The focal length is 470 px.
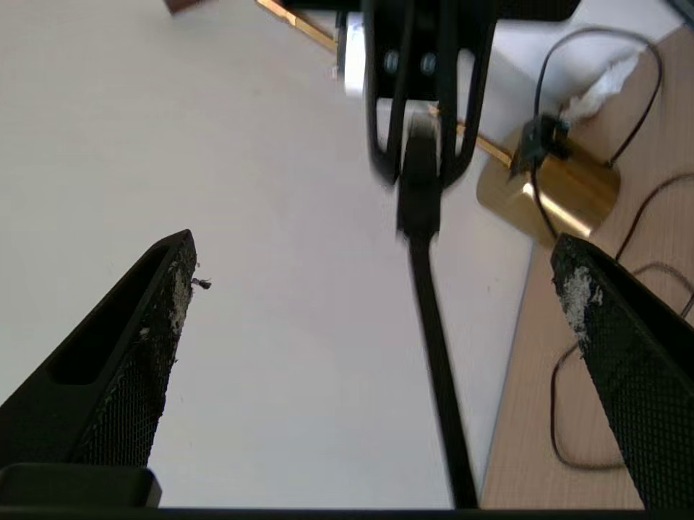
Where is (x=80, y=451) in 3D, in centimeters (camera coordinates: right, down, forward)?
(-3.8, 2.8, 6.7)

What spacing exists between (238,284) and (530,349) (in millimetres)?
317

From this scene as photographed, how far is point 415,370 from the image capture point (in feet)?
1.58

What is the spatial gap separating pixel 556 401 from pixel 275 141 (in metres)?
0.38

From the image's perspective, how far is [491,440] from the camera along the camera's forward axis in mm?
494

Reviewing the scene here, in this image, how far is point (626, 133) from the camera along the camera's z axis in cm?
56.1

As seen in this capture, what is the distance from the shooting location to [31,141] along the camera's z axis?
39.7 centimetres

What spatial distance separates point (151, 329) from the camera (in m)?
0.10

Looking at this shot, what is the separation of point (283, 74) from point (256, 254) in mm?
220

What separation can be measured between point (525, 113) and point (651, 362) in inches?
26.38

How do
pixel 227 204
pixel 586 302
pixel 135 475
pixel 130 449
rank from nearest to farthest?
pixel 135 475 → pixel 130 449 → pixel 586 302 → pixel 227 204

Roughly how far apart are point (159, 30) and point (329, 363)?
379 mm

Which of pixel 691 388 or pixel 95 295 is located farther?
pixel 95 295

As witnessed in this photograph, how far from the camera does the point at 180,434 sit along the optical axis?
375mm

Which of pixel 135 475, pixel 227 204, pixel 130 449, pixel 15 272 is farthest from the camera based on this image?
pixel 227 204

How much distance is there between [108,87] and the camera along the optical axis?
0.44m

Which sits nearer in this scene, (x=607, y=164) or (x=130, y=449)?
(x=130, y=449)

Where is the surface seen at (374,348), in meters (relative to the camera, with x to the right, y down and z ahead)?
(0.027, 0.087, 0.470)

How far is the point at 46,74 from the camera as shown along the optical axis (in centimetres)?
42.1

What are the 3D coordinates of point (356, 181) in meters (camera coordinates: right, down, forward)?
(0.010, -0.087, 0.525)

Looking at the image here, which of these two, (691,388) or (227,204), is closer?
(691,388)

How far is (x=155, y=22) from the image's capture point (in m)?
0.48

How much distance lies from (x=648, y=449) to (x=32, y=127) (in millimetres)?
477
